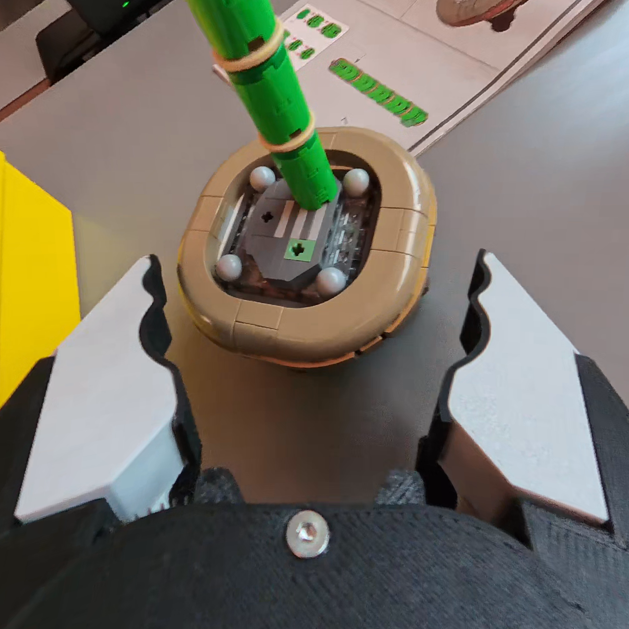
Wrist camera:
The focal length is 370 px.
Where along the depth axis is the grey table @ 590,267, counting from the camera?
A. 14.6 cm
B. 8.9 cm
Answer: A. 14.6 cm
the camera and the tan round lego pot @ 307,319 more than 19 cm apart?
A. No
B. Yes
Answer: A. No
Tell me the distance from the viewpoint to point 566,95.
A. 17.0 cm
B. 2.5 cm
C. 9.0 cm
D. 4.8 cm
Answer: A. 17.0 cm
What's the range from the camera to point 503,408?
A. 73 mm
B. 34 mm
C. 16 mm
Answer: A. 73 mm
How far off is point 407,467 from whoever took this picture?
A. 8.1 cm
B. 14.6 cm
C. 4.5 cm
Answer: B. 14.6 cm
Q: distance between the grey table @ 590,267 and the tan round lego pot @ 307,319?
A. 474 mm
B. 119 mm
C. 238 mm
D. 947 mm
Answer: B. 119 mm
